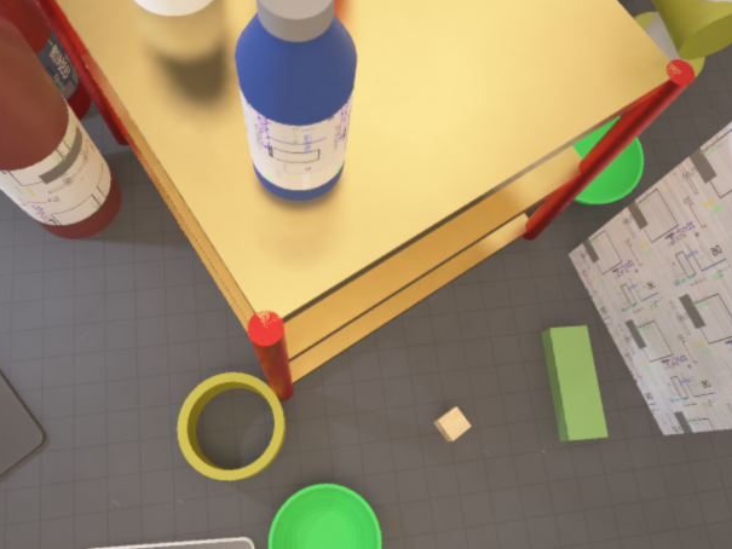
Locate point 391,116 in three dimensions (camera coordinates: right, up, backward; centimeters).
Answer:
(1.5, 9.5, -38.2)

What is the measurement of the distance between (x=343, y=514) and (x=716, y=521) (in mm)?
363

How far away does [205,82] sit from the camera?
0.377 m

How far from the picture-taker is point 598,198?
2.270 feet

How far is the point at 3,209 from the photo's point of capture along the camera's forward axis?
2.111 feet

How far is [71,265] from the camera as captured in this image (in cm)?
63.3

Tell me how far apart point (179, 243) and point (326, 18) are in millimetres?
451

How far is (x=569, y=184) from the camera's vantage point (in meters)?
0.563

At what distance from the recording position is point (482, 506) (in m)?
0.602

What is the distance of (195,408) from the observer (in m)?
0.573

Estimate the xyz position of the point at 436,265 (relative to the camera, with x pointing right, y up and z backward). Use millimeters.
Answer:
(56, 7, -504)

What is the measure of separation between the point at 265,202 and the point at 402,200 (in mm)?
78

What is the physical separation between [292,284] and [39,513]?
393 millimetres

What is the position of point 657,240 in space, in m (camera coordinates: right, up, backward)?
(0.246, 0.029, -0.538)

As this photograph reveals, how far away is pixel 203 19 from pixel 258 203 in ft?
0.420

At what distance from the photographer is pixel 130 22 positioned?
0.385m

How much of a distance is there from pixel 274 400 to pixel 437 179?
11.21 inches

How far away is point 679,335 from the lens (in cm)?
55.7
